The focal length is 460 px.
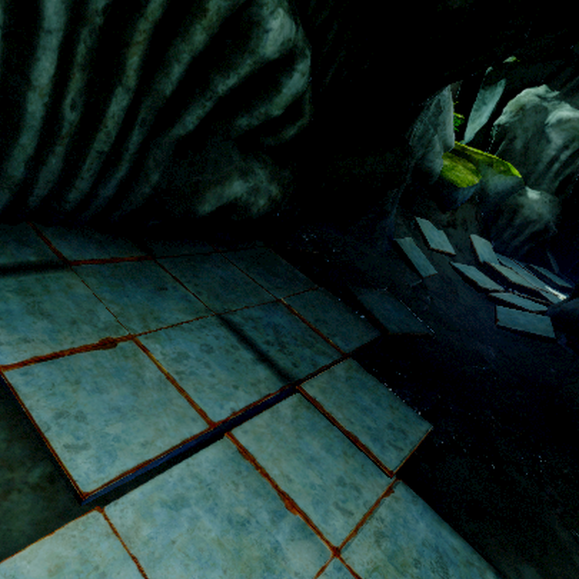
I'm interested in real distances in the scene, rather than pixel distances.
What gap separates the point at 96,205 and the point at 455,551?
318cm

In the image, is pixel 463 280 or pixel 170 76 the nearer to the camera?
pixel 170 76

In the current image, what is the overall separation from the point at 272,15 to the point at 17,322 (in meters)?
2.22

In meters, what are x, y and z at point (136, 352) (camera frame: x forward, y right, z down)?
(2.72, -0.94, 0.38)

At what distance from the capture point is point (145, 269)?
11.7 feet

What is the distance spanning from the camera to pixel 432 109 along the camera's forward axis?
8083mm

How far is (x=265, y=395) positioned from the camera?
9.55 ft

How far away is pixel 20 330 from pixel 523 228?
10.9 m

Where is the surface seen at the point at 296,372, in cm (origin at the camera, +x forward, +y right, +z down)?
(333, 4, 60)

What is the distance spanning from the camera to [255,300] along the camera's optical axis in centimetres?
395

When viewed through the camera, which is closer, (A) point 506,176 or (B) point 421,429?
(B) point 421,429

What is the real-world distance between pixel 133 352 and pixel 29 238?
1.29 metres

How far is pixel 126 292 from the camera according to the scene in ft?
10.5

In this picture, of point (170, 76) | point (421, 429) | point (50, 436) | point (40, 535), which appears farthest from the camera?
point (421, 429)

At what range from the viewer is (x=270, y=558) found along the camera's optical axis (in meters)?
2.06

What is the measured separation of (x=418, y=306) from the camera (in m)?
6.14

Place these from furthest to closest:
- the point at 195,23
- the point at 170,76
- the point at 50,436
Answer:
the point at 170,76 > the point at 195,23 > the point at 50,436

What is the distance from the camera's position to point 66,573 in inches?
63.0

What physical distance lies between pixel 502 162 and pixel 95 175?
32.0 feet

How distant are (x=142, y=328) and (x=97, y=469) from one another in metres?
1.10

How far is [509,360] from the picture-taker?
19.9 feet

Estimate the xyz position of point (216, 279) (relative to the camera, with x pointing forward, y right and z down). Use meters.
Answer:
(3.95, -0.65, -0.09)

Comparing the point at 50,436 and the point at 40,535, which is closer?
the point at 40,535
